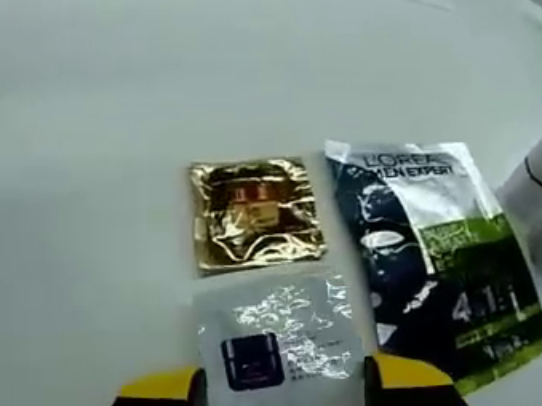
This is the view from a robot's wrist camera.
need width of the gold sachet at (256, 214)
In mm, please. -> 64 mm.
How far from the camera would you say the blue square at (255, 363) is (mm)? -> 134 mm.
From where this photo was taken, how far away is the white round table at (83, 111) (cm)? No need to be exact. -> 20 cm.
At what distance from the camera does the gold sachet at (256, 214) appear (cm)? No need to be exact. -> 17 cm.
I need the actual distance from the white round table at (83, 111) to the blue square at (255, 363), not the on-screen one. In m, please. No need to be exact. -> 0.19 m.
